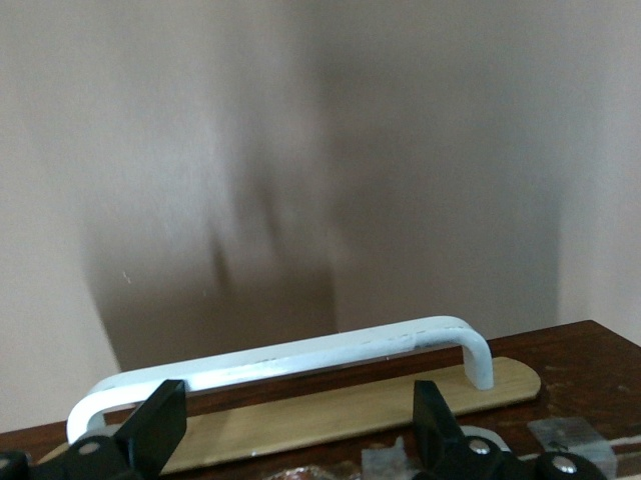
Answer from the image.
[INFO] camera-to-white bar handle at (299,356) distance (m): 0.157
[INFO] the surface at (441,275) or the surface at (457,349) in front: surface at (457,349)
[INFO] closer one (the surface at (416,54), the surface at (290,397)): surface at (290,397)
[INFO] distance from camera to the surface at (425,118) (m): 0.268
[INFO] depth at the surface at (154,334) (m): 0.293
[INFO] sensor-to-surface at (91,324) distance (m): 0.286
[INFO] true distance the white bar handle at (299,356) to the surface at (416,54) (m): 0.210
